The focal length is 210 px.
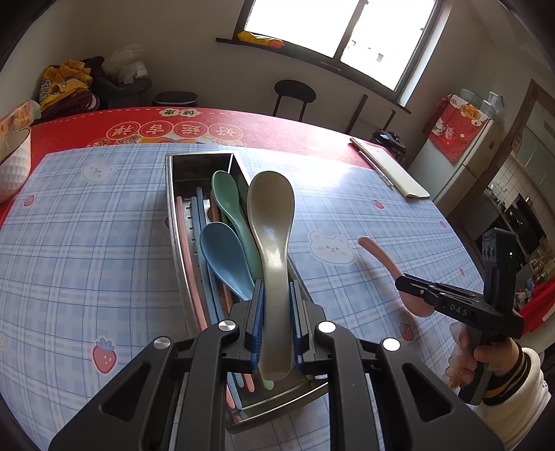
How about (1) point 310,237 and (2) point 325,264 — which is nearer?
(2) point 325,264

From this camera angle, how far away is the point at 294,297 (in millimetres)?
105

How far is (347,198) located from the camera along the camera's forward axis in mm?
357

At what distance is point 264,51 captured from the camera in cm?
86.5

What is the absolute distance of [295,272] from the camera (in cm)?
17.9

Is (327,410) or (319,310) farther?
(327,410)

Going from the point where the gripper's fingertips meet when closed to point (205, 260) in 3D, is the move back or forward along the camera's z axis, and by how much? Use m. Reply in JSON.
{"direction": "forward", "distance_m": 0.051}

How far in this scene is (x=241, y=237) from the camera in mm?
208

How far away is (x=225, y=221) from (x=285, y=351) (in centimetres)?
15.6

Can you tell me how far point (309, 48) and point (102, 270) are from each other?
1512 mm

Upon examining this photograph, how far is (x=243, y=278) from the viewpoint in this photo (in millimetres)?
182

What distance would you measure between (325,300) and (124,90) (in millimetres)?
1039

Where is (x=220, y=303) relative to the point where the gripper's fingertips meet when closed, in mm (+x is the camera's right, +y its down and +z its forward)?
(-48, 29, 46)

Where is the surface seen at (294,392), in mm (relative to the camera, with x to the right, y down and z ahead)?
(16, 136, 142)

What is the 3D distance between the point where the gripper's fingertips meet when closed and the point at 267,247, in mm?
25

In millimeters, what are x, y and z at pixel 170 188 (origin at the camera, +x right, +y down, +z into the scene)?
(-106, -43, 195)

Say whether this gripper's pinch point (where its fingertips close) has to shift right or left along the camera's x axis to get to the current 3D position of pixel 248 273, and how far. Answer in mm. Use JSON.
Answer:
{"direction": "left", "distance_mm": 24}

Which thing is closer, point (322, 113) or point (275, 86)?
point (275, 86)

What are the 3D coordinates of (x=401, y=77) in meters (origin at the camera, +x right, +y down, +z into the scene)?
(1.061, -1.288, 1.212)

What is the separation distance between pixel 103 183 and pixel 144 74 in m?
0.814

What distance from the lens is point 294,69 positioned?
0.985 m

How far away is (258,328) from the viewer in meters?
0.083

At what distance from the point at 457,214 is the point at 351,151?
6.726 feet

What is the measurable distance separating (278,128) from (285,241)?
1.406ft

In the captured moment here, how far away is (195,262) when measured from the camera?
0.647 feet

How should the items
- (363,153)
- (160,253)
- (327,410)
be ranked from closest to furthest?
(327,410), (160,253), (363,153)

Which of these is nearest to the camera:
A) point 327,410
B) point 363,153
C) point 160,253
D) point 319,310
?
point 319,310
